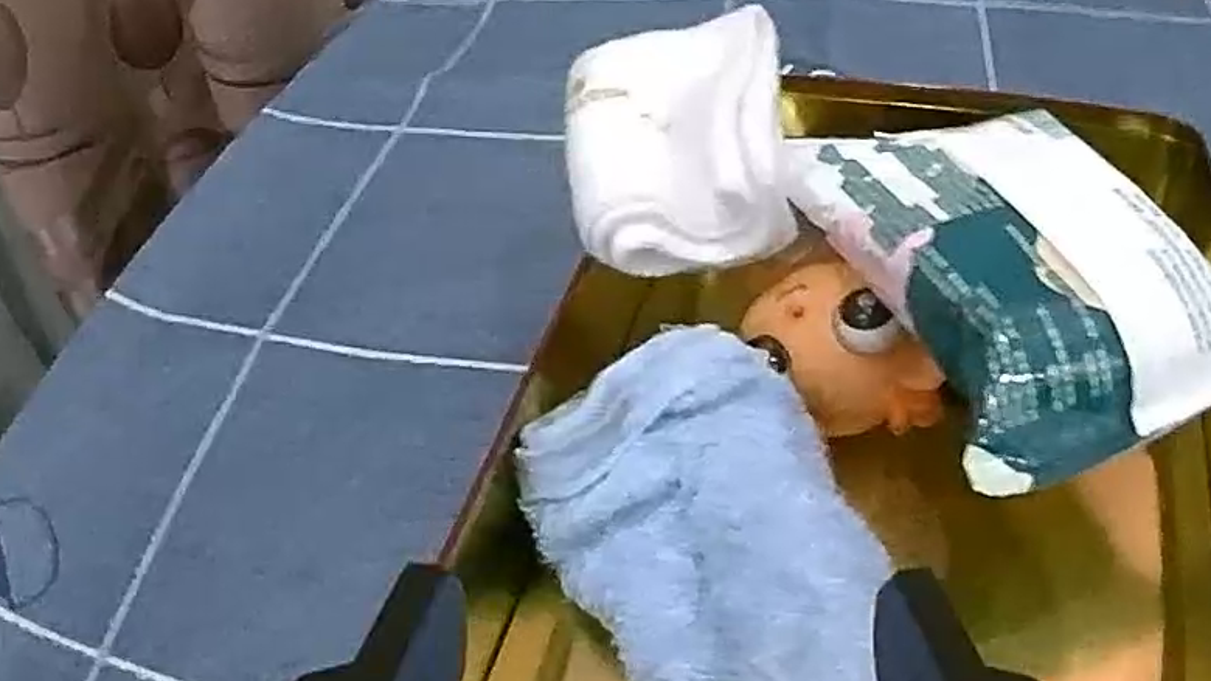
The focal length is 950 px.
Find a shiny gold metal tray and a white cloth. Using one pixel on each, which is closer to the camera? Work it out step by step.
Shiny gold metal tray: pixel (1135, 585), depth ≈ 21.4 cm
White cloth: pixel (669, 115), depth ≈ 24.8 cm
Comparison: 21.4 < 24.8
Closer to the camera: shiny gold metal tray
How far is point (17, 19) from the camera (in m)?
0.463
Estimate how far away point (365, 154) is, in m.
0.381
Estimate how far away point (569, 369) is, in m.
0.232
